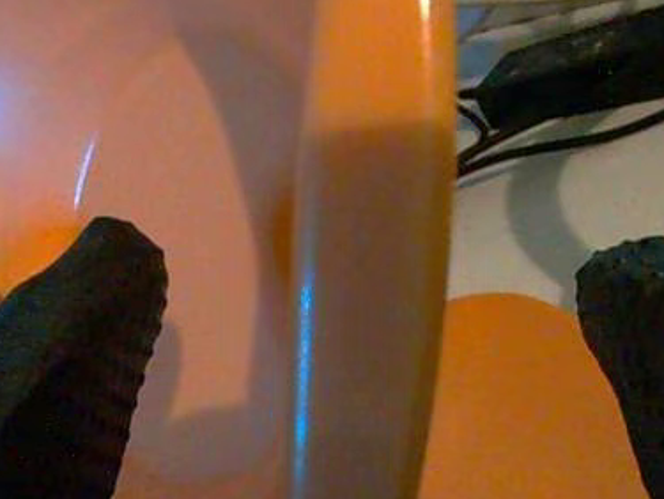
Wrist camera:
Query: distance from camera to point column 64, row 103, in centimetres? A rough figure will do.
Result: 17 cm
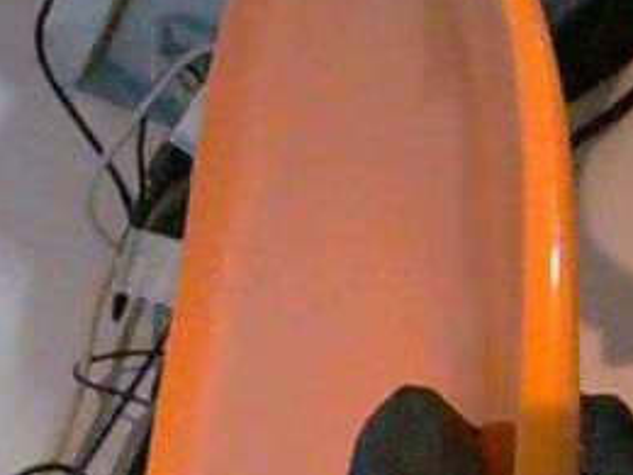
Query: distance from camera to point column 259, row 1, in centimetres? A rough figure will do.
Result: 22 cm
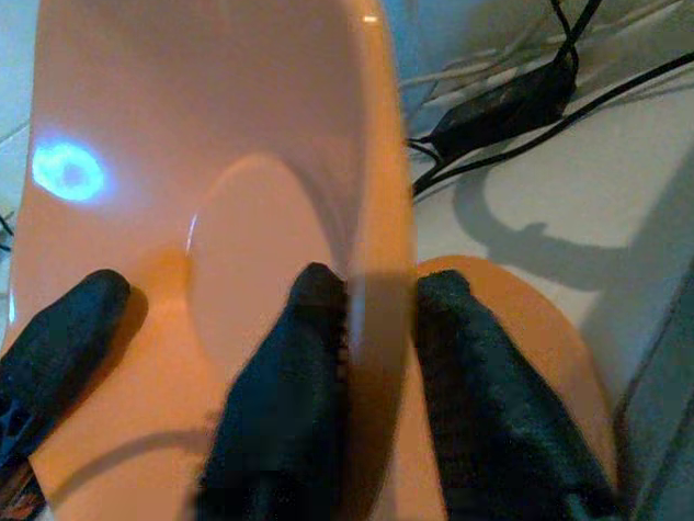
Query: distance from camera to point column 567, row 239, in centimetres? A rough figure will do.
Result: 27 cm
